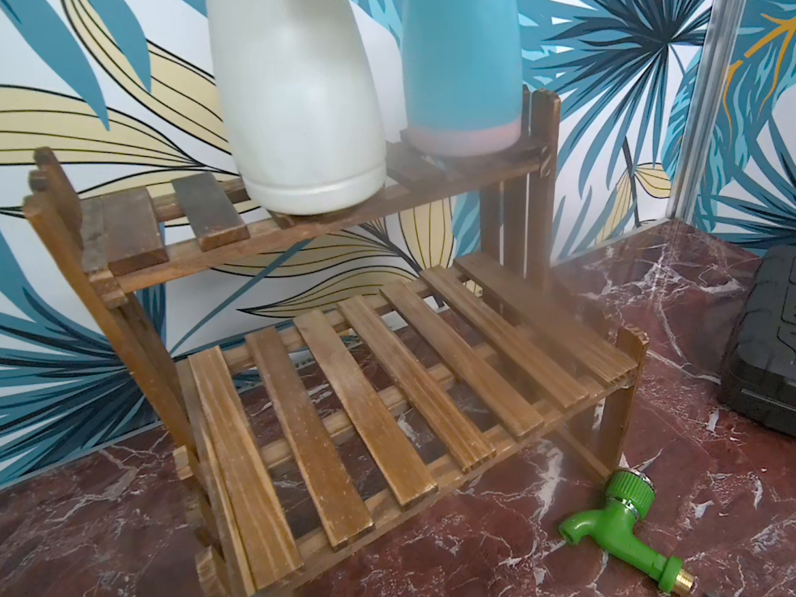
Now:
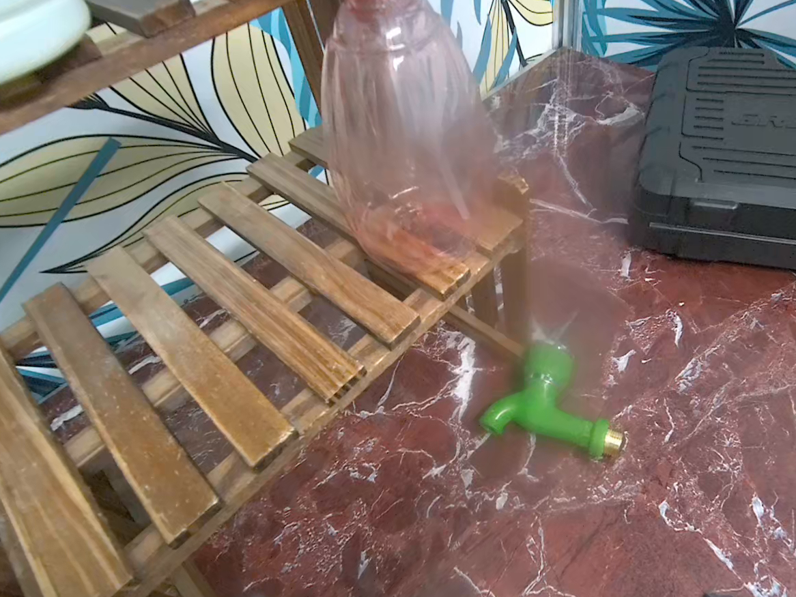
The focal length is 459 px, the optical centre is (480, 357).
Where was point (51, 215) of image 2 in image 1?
[259, 270]
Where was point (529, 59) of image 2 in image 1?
[643, 222]
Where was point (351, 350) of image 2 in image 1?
[485, 434]
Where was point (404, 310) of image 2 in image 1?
[532, 413]
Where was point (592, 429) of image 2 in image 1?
[665, 564]
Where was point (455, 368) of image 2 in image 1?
[542, 473]
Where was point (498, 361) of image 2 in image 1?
[582, 476]
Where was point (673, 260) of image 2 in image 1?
[759, 428]
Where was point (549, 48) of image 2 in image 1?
[662, 217]
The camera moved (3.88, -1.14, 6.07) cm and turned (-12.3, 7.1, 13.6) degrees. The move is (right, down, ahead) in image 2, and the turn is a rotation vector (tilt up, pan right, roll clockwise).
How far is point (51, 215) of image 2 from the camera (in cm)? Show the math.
Match in image 1: (259, 270)
Lens distortion: small, but non-square pixels can throw off triangulation
Estimated depth: about 40.6 cm
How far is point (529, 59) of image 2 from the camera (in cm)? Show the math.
Match in image 1: (643, 222)
Lens distortion: small, but non-square pixels can throw off triangulation
Estimated depth: about 77.6 cm
